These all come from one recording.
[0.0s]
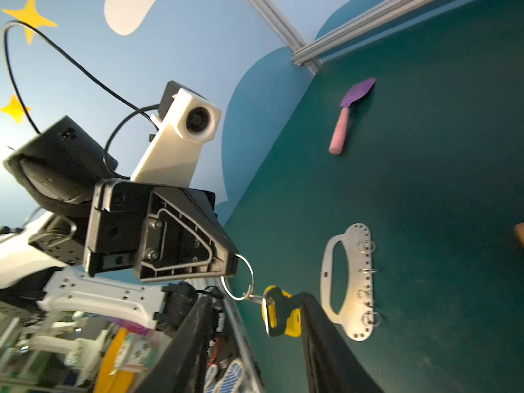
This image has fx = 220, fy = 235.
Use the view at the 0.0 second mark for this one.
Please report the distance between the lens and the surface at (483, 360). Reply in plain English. Depth: 214 millimeters.
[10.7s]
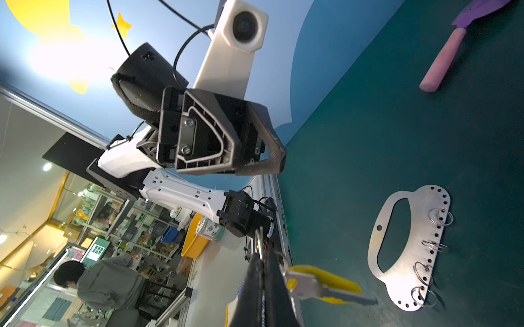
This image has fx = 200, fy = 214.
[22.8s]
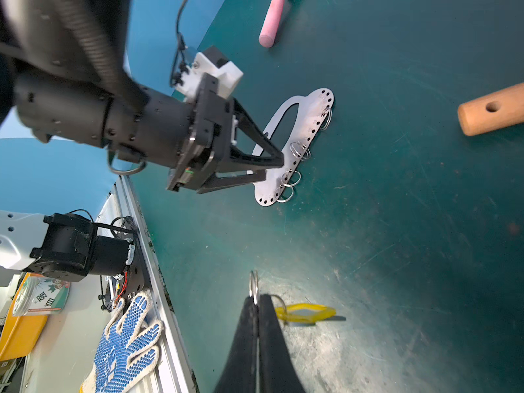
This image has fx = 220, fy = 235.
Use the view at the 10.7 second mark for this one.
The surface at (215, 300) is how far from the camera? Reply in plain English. 616 millimeters, roughly.
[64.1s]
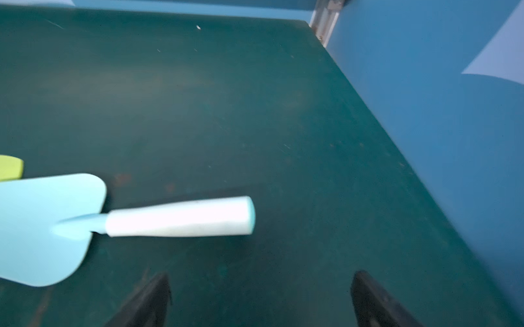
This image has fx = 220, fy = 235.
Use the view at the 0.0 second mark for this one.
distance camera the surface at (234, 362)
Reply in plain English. Roughly 401 millimeters from the viewpoint.
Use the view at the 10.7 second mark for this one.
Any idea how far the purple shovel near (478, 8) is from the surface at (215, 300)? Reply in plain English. That's roughly 846 millimeters.
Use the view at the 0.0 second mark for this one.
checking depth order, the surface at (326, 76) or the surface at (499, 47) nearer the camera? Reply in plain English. I'd say the surface at (499, 47).
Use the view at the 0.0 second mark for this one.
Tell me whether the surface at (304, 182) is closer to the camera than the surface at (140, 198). No
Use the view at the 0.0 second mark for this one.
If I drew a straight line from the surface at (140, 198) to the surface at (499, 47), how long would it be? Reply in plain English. About 505 millimeters apart.
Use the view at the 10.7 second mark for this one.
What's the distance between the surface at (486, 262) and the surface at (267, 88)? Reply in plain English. It's about 611 millimeters.
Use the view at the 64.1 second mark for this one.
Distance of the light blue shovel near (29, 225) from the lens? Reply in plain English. Looks like 145 millimeters.
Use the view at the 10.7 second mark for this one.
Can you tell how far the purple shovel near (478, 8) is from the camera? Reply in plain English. 310 millimeters, roughly.
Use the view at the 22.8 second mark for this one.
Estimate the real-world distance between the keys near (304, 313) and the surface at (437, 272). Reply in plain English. roughly 106 millimeters
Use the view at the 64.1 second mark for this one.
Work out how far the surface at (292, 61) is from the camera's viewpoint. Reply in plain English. I'd estimate 331 millimeters.
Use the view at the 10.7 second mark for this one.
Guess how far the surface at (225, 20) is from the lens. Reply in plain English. 139 millimeters, roughly.
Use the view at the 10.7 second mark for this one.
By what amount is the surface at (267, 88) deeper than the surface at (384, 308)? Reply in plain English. The surface at (267, 88) sits 409 millimeters further back.
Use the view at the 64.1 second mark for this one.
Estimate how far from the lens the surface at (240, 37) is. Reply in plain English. It's about 342 millimeters away.
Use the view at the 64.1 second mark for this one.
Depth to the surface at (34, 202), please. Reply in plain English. The camera is 152 millimeters from the surface at (34, 202).
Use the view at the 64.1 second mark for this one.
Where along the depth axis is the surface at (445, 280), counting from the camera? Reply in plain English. It's 188 millimeters away.
